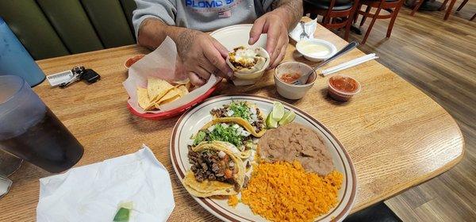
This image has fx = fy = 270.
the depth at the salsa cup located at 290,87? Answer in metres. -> That's 0.589 m.
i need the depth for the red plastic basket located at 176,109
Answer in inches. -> 22.3 in from the camera.
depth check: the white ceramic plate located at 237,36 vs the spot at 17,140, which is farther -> It's the white ceramic plate located at 237,36.
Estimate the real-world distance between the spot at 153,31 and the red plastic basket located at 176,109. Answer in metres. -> My estimate is 0.275 m.
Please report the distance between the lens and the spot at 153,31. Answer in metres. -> Its depth is about 0.716 m.
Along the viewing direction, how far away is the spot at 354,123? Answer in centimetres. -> About 57.5 cm.
